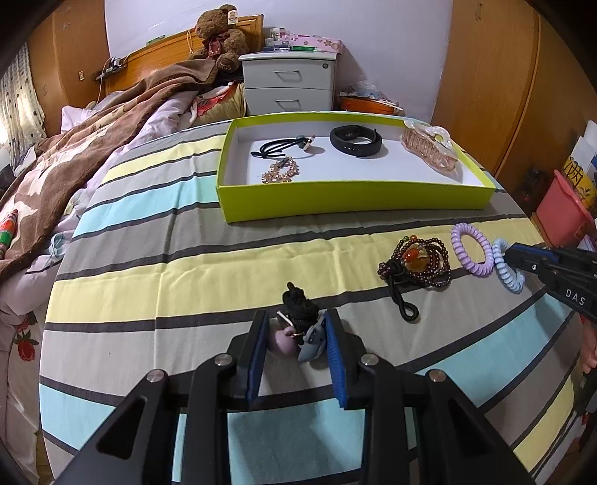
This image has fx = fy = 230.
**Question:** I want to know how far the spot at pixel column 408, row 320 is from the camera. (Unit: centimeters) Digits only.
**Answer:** 12.7

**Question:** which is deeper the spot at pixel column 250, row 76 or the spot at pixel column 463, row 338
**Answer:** spot at pixel column 250, row 76

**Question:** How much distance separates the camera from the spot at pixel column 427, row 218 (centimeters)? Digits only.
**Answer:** 18.1

